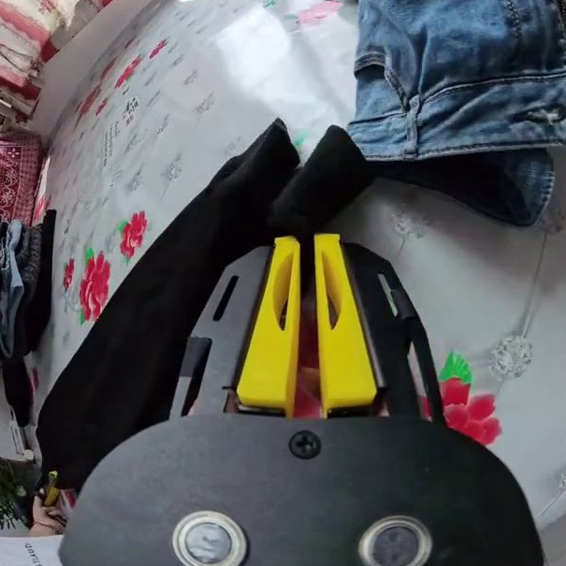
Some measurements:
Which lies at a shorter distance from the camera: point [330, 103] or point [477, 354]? point [477, 354]
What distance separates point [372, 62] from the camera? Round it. around 17 cm
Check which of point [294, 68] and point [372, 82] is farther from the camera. point [294, 68]
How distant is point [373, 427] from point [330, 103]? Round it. around 30 cm
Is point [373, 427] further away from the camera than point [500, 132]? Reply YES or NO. NO
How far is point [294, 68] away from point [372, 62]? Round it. around 17 cm
